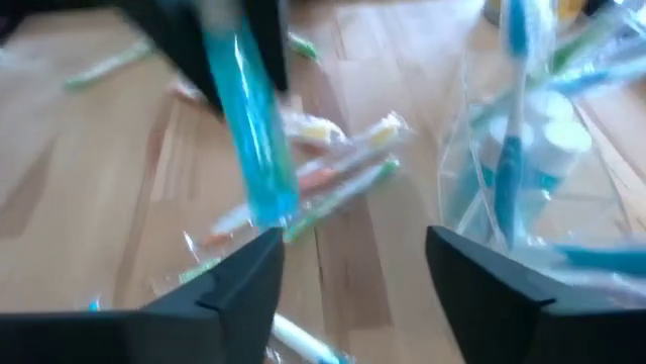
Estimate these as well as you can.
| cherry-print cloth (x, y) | can't see any cherry-print cloth |
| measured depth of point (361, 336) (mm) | 205 |
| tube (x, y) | (250, 132) |
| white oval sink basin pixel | not in the image |
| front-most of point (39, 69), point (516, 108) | point (516, 108) |
